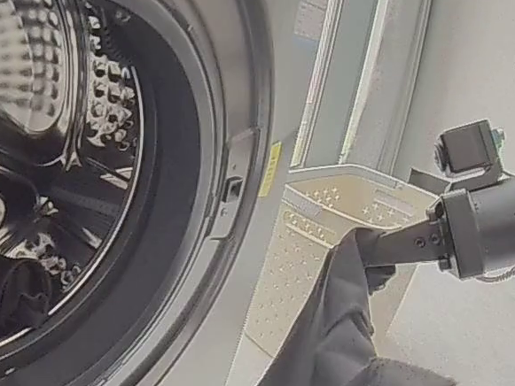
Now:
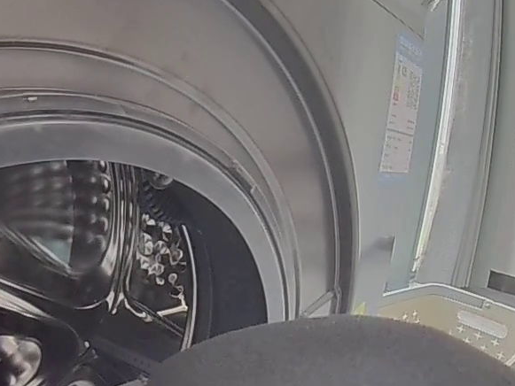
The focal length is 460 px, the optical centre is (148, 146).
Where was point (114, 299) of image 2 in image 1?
[67, 158]
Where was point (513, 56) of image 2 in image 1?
out of view
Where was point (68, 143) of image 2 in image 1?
out of view
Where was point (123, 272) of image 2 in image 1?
[75, 134]
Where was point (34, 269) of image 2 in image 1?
out of view
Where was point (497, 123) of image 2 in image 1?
[428, 31]
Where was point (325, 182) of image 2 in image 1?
[247, 35]
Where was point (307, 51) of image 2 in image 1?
out of view
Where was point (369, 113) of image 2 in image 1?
out of view
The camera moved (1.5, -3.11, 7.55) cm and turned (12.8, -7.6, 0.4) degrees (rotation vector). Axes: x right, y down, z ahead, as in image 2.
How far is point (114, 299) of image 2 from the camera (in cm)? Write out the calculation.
Same point in image 1: (67, 158)
Lens distortion: too large to triangulate
Estimated depth ≈ 56.0 cm
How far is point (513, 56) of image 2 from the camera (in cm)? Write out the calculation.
Same point in image 1: out of view, so can't triangulate
Estimated depth ≈ 177.2 cm
